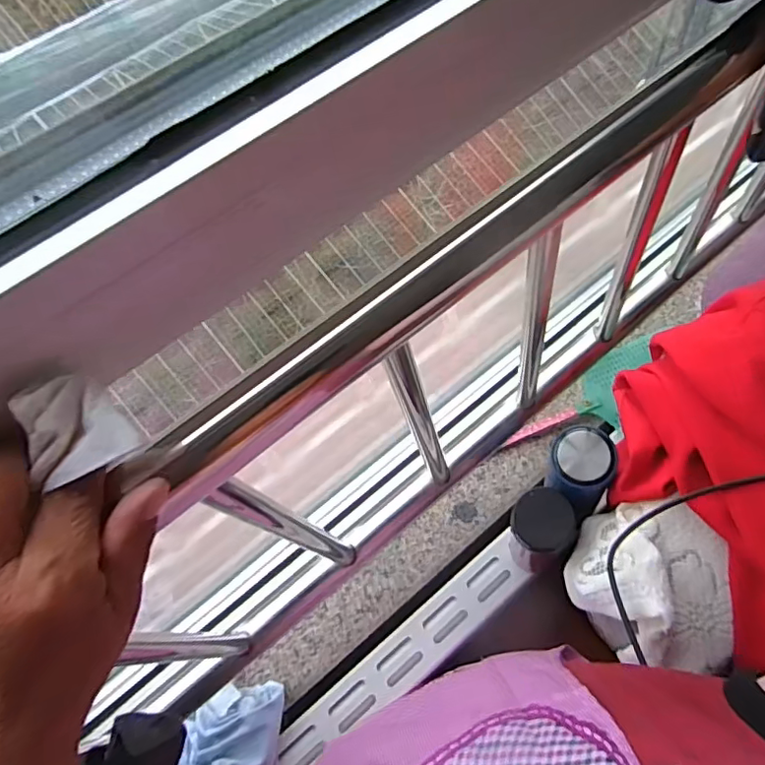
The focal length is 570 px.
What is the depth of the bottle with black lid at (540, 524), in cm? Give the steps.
Edge pixels: (539, 485), (539, 572)
True span ≈ 9.4 cm
Apparent span = 572 − 485 = 87 px
Depth = focal length × true span ÷ apparent span = 570 × 9.4 ÷ 87 = 61.6 cm
